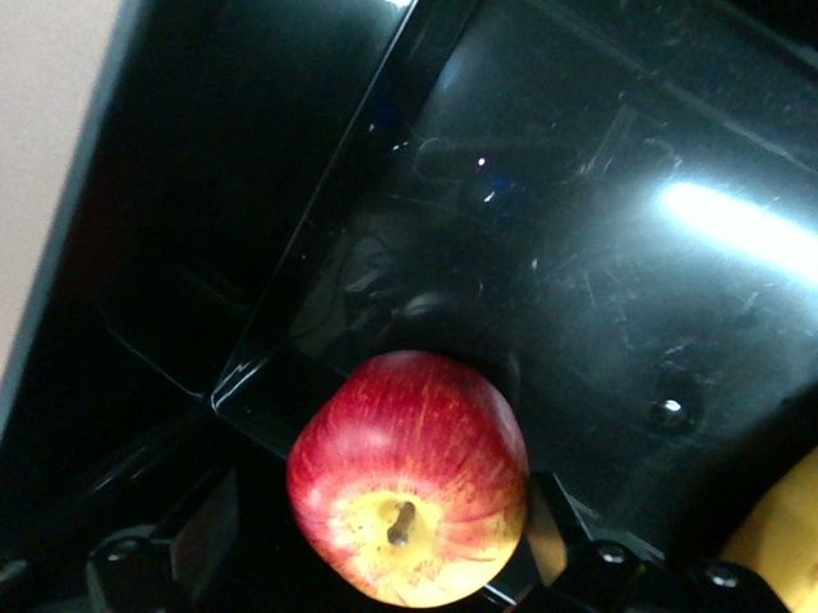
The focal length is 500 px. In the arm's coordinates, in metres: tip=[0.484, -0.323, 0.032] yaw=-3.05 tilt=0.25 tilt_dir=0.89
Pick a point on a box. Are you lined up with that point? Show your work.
Box: pixel (601, 268)
Where the gripper would land: (382, 499)
Offset right in the image ≈ 0.071 m
Offset up in the image ≈ 0.072 m
Image right, in the arm's axes = (cos(yaw), sin(yaw)) = (cos(-3.05), sin(-3.05)) = (-0.996, -0.091)
Image up, in the arm's axes = (-sin(yaw), cos(yaw)) = (0.091, -0.996)
Move = offset right * image right + offset up * image up = 0.071 * (-0.996, -0.091) + 0.072 * (0.091, -0.996) = (-0.064, -0.078) m
Target = tip + move = (0.484, -0.323) + (-0.064, -0.078) = (0.420, -0.401) m
Length of the move = sqrt((-0.064)^2 + (-0.078)^2) = 0.101 m
Lined up (within 0.02 m)? 0.101 >= 0.02, so no
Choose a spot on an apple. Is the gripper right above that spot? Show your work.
Apple: pixel (409, 476)
Where the gripper would land: (382, 499)
Offset right in the image ≈ 0.016 m
Offset up in the image ≈ 0.029 m
Image right, in the arm's axes = (cos(yaw), sin(yaw)) = (cos(-3.05), sin(-3.05)) = (-0.996, -0.091)
Image up, in the arm's axes = (-sin(yaw), cos(yaw)) = (0.091, -0.996)
Move = offset right * image right + offset up * image up = 0.016 * (-0.996, -0.091) + 0.029 * (0.091, -0.996) = (-0.013, -0.030) m
Target = tip + move = (0.484, -0.323) + (-0.013, -0.030) = (0.471, -0.353) m
Length of the move = sqrt((-0.013)^2 + (-0.030)^2) = 0.033 m
Lined up (within 0.02 m)? 0.033 >= 0.02, so no
